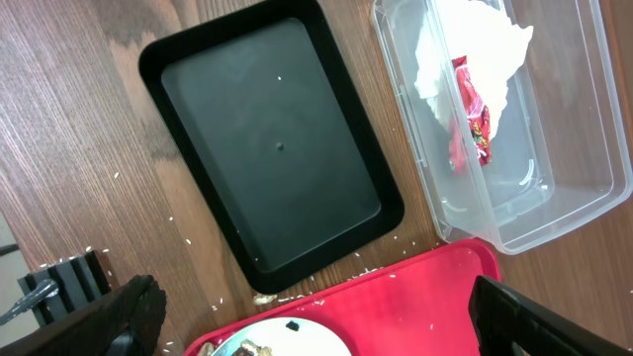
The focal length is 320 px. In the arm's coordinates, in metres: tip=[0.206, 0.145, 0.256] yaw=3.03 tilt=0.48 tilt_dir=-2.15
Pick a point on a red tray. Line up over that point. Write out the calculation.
Red tray: pixel (394, 311)
Going straight down, the gripper lands at: (260, 200)
Offset right in the picture ≈ 0.165 m
Offset up in the picture ≈ -0.143 m
Picture right, in the arm's axes = (cos(yaw), sin(yaw)) = (cos(3.03), sin(3.03)) = (-0.994, 0.111)
Picture up, in the arm's axes = (-sin(yaw), cos(yaw)) = (-0.111, -0.994)
Move = offset right × picture right + offset up × picture up = 0.165 × (-0.994, 0.111) + (-0.143) × (-0.111, -0.994) = (-0.148, 0.160) m
Target = tip + move = (0.206, 0.145) + (-0.148, 0.160) = (0.058, 0.305) m
Distance to move = √((-0.148)² + 0.160²) = 0.218 m
Lined up to begin with (within 0.02 m)? 0.218 ≥ 0.02, so no
